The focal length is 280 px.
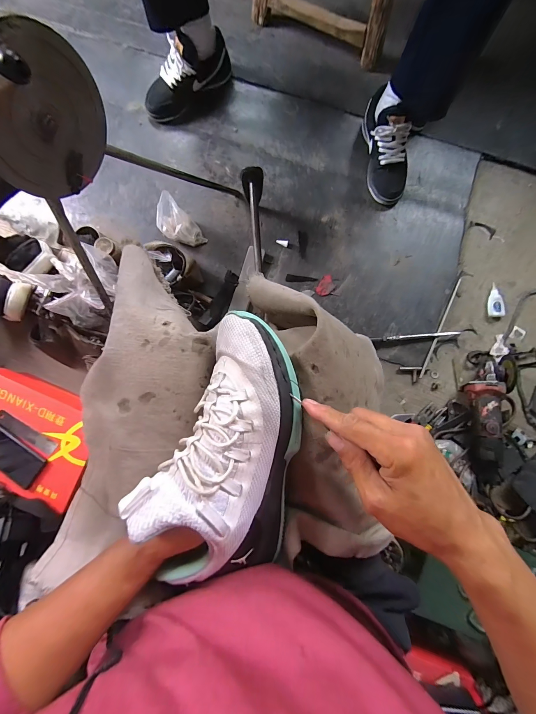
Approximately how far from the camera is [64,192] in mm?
390

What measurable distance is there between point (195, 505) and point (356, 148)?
880mm

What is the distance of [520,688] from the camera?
210 millimetres

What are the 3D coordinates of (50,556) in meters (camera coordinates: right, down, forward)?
(-0.274, 0.252, 0.358)

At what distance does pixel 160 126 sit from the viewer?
0.755m

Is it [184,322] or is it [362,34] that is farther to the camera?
[362,34]

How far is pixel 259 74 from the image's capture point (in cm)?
74.7

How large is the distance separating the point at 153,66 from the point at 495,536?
3.792ft

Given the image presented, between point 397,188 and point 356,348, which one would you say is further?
point 397,188

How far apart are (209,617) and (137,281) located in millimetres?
327

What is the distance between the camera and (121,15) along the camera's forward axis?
0.751 m

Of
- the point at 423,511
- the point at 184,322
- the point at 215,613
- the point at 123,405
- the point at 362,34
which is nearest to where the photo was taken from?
the point at 423,511

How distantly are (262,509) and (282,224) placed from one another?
0.681 m

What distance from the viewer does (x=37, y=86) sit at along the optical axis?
309 millimetres

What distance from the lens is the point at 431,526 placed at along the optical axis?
19.9 centimetres

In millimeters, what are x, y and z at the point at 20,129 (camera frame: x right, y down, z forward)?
(-274, -252, 315)

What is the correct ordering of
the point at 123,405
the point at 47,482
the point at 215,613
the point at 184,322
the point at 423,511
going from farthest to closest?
the point at 47,482
the point at 184,322
the point at 123,405
the point at 215,613
the point at 423,511

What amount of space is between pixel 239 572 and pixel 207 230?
0.723m

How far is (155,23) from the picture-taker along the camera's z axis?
585 mm

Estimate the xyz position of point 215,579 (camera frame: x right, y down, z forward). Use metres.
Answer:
(-0.051, 0.219, 0.279)

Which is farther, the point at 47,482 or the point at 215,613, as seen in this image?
the point at 47,482

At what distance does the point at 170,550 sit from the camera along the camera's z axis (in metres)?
0.252

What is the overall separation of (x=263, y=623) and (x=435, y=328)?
2.293 ft
